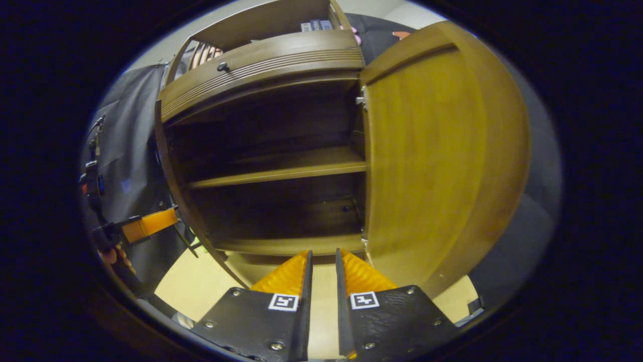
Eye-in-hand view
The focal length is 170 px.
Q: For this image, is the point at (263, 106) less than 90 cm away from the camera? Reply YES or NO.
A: YES
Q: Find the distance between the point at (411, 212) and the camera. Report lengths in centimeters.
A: 18.4 cm from the camera.
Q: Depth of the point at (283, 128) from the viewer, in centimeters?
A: 57.3 cm from the camera.
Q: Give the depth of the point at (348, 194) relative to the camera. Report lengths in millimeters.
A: The depth is 761 mm.
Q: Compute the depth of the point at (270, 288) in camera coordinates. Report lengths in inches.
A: Around 3.1 in.
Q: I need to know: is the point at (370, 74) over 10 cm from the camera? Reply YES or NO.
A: YES
